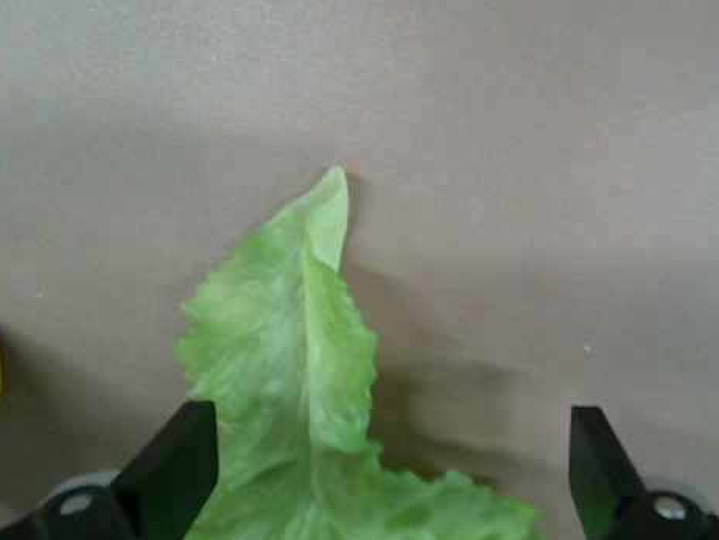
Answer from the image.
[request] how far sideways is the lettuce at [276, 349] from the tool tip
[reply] Just about 3.2 cm to the left.
